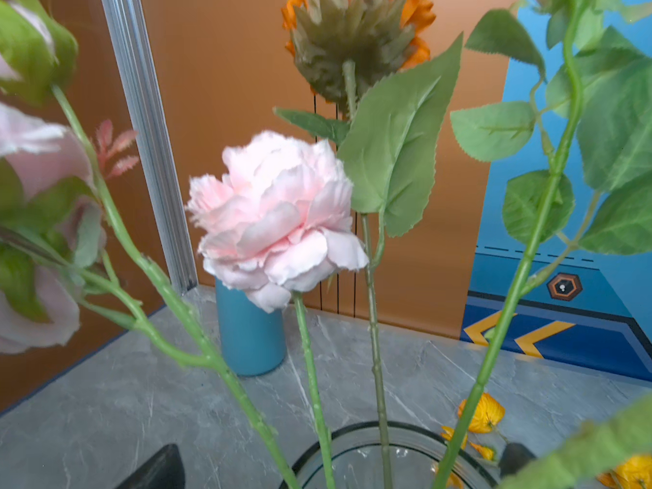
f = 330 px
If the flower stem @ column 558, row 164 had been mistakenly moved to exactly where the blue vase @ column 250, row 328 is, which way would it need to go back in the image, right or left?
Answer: right
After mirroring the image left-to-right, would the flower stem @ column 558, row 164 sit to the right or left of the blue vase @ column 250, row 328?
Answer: left
